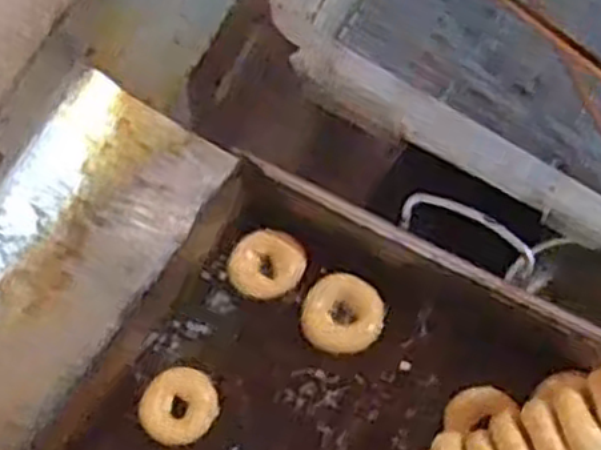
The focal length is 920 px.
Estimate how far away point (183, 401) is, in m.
0.817
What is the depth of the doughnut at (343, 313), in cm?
85.4
